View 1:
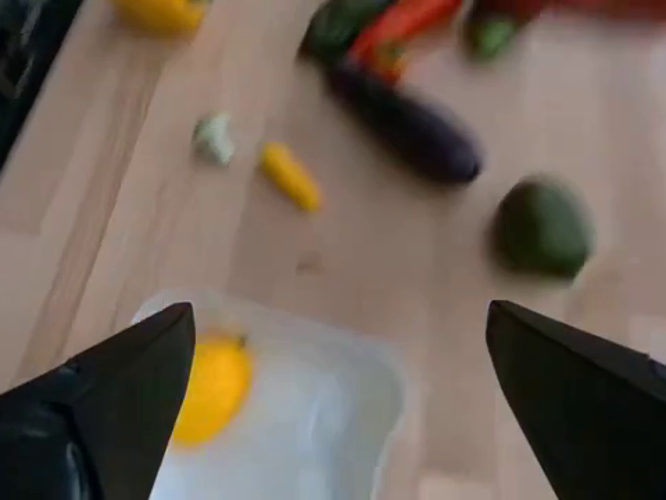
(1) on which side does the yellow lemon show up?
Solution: left
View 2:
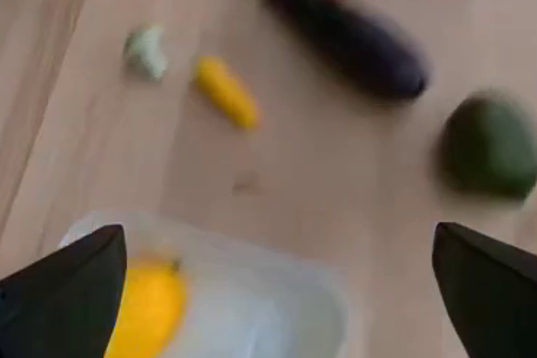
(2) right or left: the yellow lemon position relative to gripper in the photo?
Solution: left
